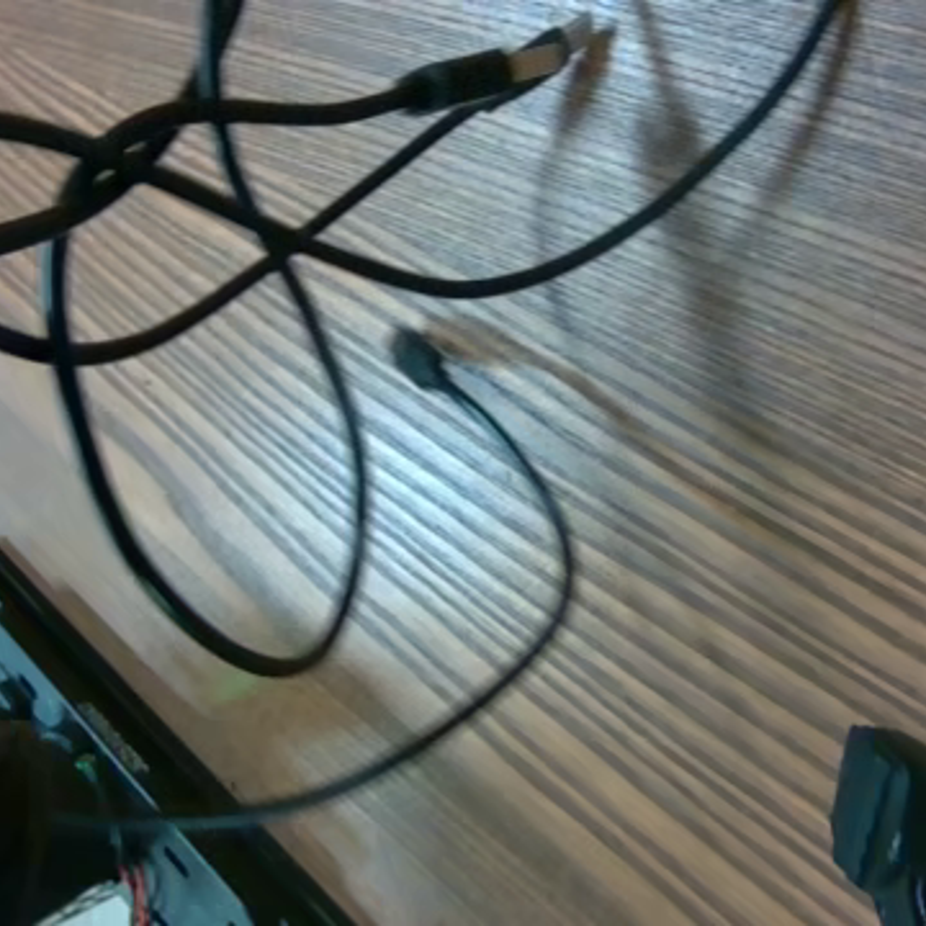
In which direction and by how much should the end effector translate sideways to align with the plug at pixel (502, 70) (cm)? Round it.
Right 1 cm.
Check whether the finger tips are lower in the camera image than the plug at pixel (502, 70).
Yes.
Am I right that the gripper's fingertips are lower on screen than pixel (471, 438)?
Yes.
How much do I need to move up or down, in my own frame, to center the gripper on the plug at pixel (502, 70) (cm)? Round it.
Up 7 cm.
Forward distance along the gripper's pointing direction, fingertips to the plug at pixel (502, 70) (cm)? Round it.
13 cm.
